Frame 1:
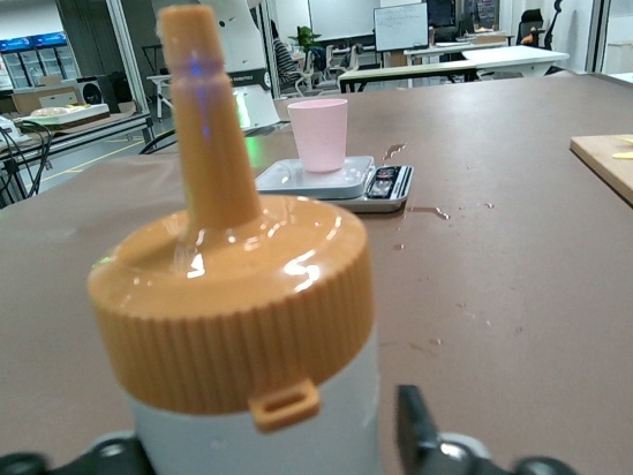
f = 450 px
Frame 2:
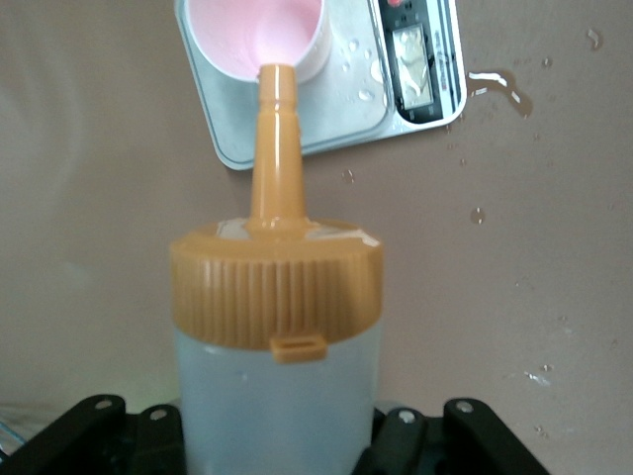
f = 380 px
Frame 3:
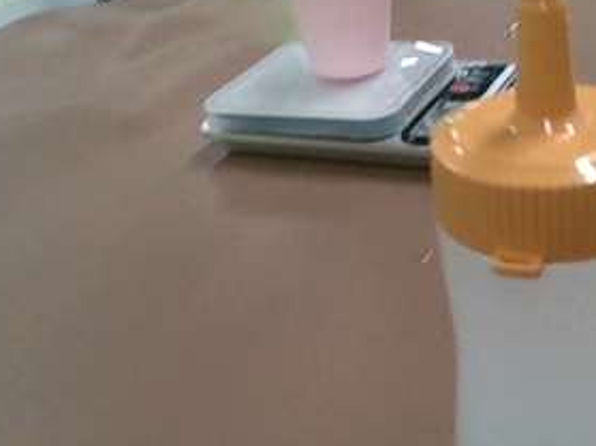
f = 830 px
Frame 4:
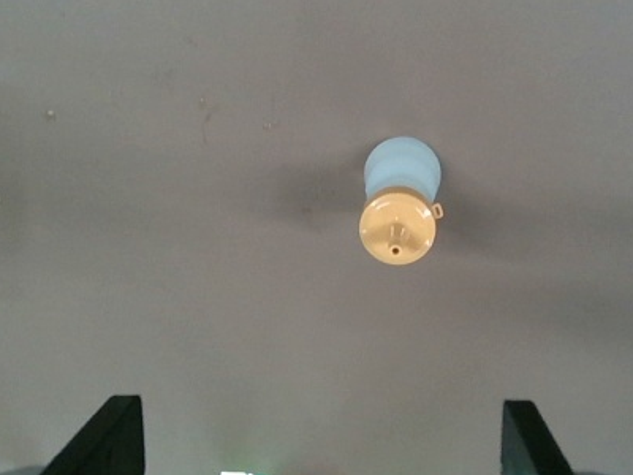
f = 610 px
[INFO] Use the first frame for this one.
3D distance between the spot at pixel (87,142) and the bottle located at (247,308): 1.825 m
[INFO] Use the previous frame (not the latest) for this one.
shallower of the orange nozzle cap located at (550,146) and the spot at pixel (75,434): The orange nozzle cap located at (550,146)
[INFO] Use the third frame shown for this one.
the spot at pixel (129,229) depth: 0.517 m
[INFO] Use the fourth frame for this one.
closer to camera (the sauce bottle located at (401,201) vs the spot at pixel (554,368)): The sauce bottle located at (401,201)
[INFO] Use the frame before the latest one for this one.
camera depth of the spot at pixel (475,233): 0.171 m
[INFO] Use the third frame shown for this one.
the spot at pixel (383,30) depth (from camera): 0.557 m
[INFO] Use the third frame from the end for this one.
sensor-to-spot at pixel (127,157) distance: 0.367 m
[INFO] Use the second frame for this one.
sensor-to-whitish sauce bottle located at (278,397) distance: 0.072 m
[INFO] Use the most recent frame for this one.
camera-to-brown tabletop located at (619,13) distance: 0.487 m
